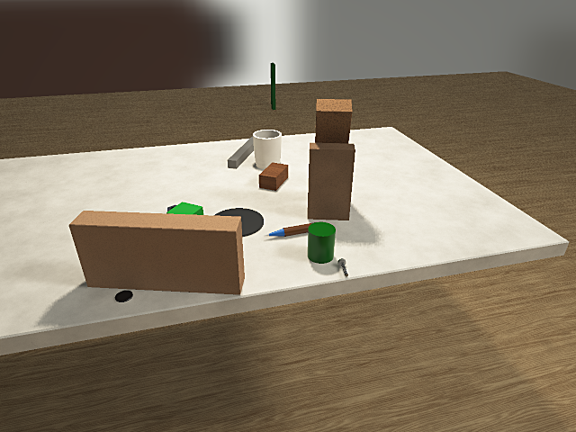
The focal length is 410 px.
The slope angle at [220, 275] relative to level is 90 deg.
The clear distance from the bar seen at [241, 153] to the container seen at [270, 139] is 0.031 m.
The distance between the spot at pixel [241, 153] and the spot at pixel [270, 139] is 0.101 m.
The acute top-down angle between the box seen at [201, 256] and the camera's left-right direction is 4 deg.
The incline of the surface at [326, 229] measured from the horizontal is 0 deg.
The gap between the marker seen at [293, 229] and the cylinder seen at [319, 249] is 0.043 m.
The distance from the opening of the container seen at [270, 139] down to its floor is 0.070 m.
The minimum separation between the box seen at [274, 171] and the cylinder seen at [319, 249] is 0.215 m.
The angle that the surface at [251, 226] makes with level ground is 1 deg.
